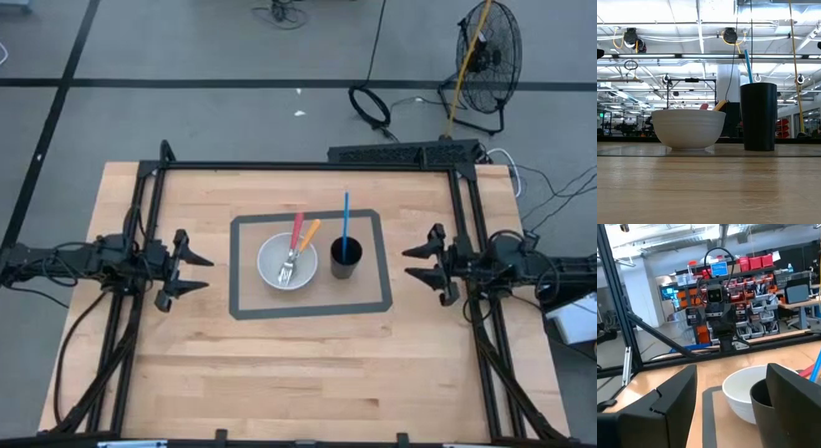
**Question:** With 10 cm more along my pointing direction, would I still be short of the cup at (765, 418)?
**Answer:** No.

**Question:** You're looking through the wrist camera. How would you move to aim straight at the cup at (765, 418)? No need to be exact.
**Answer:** 5 cm right and 10 cm down.

